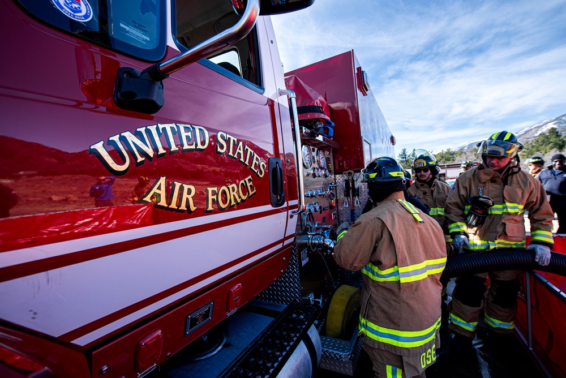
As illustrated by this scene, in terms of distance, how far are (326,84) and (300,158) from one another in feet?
7.18

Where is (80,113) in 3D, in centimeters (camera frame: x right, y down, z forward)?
(-59, -22, 81)

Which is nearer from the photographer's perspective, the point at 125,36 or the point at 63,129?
the point at 63,129

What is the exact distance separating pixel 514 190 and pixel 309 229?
2.14 m

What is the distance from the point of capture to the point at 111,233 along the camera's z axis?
85 centimetres

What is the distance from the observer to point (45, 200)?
2.35 ft

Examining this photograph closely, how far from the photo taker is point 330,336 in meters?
2.52

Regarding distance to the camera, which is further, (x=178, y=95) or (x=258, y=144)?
(x=258, y=144)

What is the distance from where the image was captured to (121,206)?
88cm

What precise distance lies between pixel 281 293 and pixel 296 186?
83cm

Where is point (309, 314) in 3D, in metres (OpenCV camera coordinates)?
(0.18, 0.87, 1.93)

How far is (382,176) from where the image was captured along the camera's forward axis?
199 centimetres

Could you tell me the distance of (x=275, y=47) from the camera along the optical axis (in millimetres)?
2012

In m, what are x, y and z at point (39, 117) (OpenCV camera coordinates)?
(-0.63, -0.18, 0.72)

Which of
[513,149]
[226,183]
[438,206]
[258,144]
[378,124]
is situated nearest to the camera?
[226,183]

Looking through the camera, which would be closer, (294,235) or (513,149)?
(294,235)

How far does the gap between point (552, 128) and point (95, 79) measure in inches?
2483

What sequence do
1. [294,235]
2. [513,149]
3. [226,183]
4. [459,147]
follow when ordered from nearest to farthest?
[226,183]
[294,235]
[513,149]
[459,147]

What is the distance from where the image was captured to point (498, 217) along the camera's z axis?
288 centimetres

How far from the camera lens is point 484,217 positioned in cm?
295

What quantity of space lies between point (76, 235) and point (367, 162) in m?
3.65

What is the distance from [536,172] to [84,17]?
343 inches

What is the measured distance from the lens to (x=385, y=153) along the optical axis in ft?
18.9
